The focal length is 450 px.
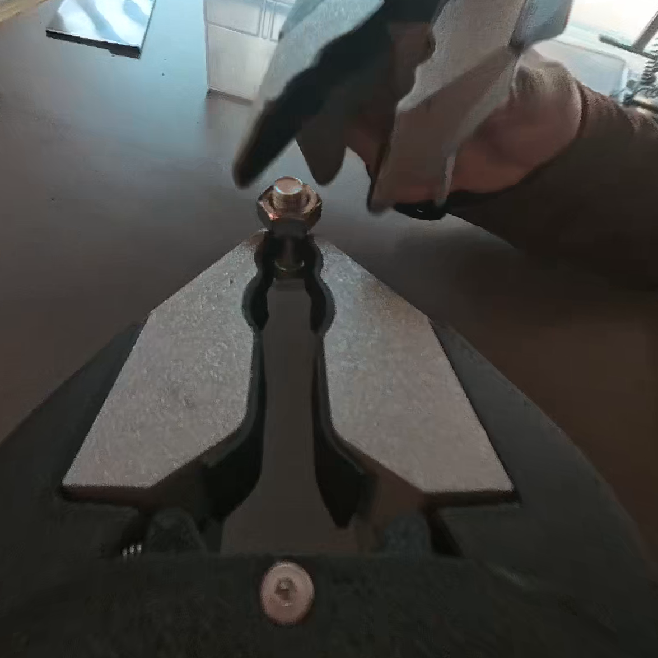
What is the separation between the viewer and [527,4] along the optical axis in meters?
0.14

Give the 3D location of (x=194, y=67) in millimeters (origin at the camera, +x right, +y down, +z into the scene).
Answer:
(-112, -219, 342)

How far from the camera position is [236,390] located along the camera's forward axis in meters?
0.08

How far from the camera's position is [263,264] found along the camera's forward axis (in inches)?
4.61

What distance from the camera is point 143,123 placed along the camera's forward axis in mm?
286

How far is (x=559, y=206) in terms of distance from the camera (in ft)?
0.87

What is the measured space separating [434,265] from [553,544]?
0.23 metres

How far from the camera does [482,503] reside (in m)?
0.07

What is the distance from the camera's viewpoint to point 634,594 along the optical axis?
2.40 inches

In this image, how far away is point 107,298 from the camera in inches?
8.18

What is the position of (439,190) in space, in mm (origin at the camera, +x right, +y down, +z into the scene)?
(38, -50, 158)

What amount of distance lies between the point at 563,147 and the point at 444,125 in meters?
0.16

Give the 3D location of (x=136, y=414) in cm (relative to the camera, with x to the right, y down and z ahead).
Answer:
(-3.2, 1.4, 7.4)

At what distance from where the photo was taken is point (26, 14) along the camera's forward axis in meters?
0.32

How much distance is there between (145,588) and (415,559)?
31mm
